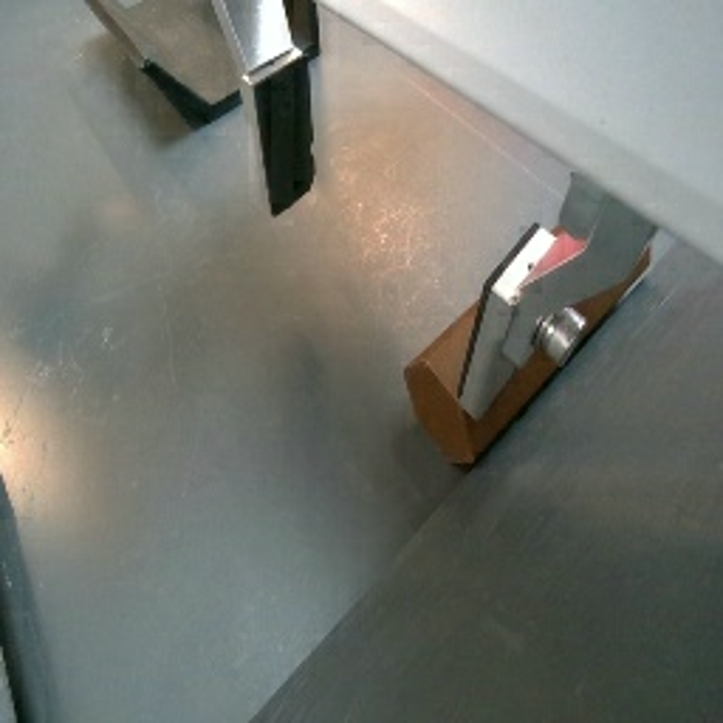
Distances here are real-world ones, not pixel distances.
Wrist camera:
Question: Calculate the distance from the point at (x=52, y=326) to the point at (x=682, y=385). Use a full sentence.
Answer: distance from the point at (x=52, y=326) to the point at (x=682, y=385) is roughly 23.1 centimetres

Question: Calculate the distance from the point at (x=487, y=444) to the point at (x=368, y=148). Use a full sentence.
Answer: distance from the point at (x=487, y=444) to the point at (x=368, y=148) is roughly 14.3 centimetres

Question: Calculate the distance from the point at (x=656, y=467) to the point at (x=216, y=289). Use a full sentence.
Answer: distance from the point at (x=656, y=467) to the point at (x=216, y=289) is roughly 16.6 centimetres

